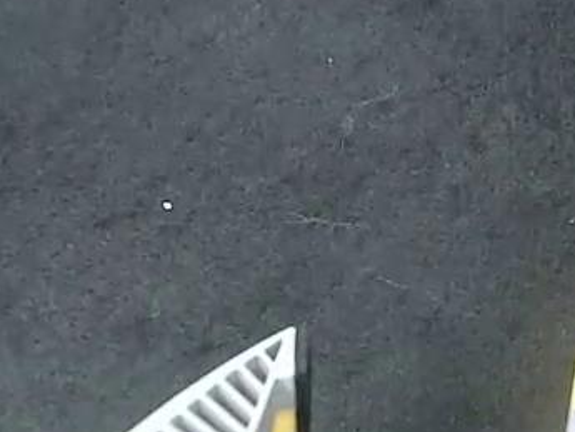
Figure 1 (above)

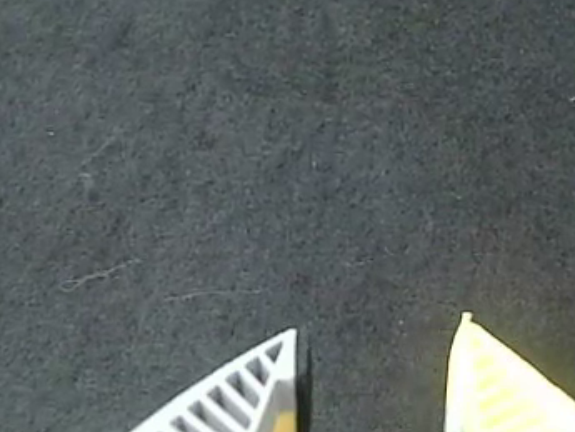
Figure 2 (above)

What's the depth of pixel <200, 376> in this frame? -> 186mm
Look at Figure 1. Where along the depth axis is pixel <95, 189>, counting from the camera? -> 197mm
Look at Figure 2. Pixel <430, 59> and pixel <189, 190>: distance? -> 75mm
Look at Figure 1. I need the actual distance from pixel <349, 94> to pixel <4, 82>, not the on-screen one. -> 91mm
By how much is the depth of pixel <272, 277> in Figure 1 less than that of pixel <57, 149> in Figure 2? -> 29mm
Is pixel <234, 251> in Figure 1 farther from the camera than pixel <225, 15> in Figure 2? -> no
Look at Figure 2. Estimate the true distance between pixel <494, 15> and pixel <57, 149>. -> 127mm
